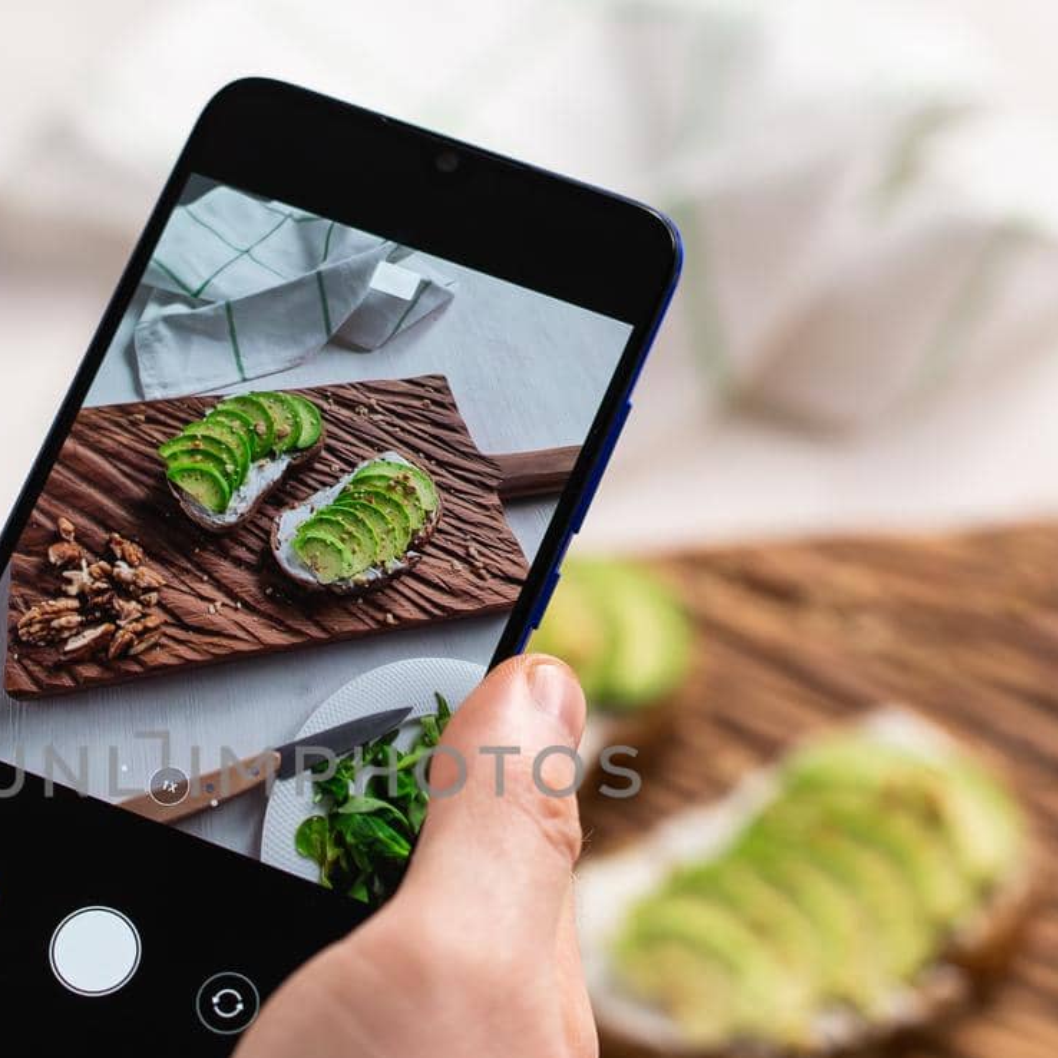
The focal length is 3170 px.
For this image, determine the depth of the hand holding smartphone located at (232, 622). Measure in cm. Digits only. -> 50.3
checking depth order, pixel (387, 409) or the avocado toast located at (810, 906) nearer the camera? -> pixel (387, 409)
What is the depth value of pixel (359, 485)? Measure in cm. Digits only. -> 50.4
